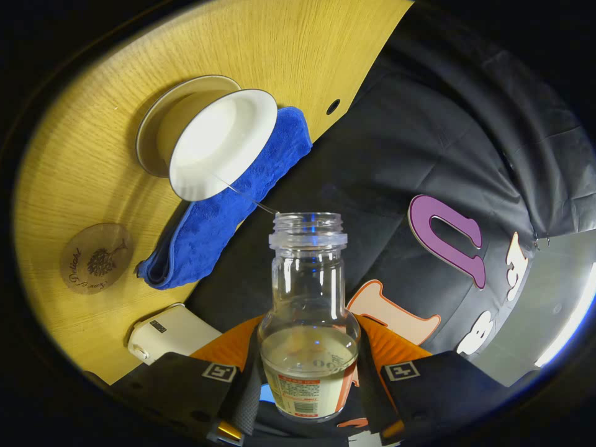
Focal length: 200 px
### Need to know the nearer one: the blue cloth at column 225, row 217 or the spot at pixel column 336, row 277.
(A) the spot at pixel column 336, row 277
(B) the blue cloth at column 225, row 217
A

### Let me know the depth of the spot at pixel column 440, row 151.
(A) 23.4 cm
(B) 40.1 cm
B

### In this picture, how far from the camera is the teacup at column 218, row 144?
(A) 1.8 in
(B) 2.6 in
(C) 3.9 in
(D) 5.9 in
D

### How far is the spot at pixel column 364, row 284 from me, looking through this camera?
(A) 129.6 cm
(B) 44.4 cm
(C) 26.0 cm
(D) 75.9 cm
B

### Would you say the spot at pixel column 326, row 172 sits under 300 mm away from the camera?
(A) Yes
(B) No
B

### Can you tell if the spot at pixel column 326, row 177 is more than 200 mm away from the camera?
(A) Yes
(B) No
A

